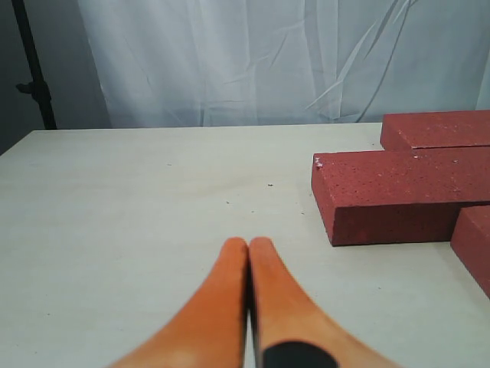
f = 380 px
Q1. How far left or right should I steer the arm to line up with the propped dark-red paver near (377, 195) in inches?
A1. 5.4 inches right.

Q2. How far ahead along the tool axis is the propped dark-red paver near (377, 195) from the TCP in inches?
A2. 10.1 inches.

